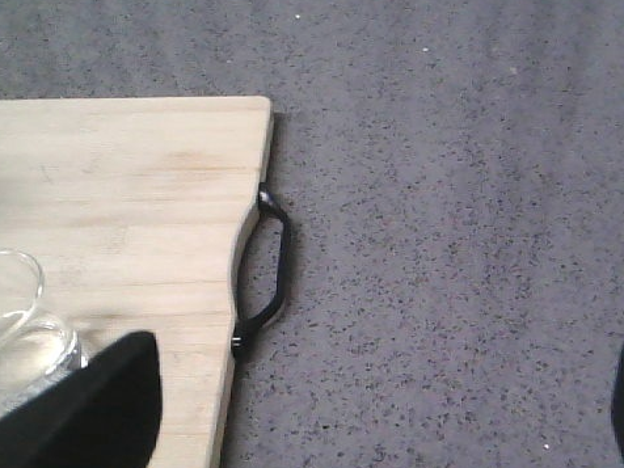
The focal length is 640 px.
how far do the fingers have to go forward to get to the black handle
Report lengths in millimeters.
Roughly 175 mm ahead of the tips.
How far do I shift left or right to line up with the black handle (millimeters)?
For the black handle: 73 mm left.
